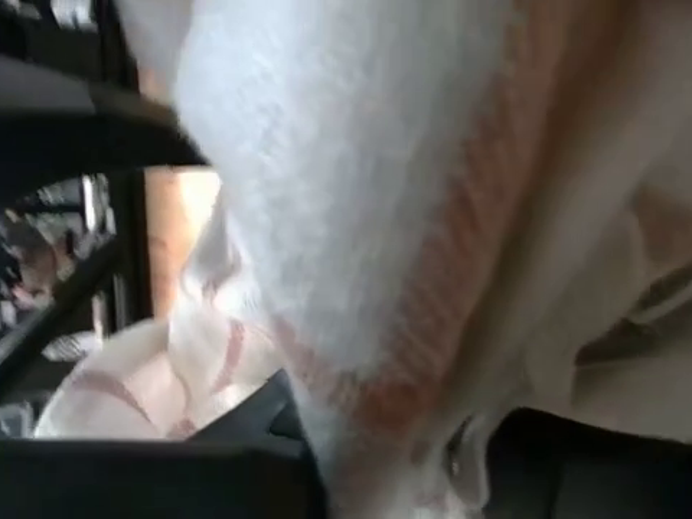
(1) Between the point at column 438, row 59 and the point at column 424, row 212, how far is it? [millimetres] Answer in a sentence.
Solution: From the point at column 424, row 212 to the point at column 438, row 59 it is 22 mm.
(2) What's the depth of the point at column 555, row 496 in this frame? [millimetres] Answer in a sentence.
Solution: Relative to the camera, the point at column 555, row 496 sits at a depth of 63 mm.
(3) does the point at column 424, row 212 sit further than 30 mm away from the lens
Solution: Yep.
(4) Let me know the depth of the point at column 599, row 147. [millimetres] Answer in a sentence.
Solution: Along the camera's viewing axis, the point at column 599, row 147 is 77 mm out.
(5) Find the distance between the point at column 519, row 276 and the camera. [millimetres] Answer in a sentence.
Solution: Measured from the camera, the point at column 519, row 276 is 78 mm away.
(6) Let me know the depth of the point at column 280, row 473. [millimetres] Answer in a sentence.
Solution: The range from the camera to the point at column 280, row 473 is 44 mm.
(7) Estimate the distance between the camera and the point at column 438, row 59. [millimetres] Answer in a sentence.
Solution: The point at column 438, row 59 appears at a camera distance of 65 mm.
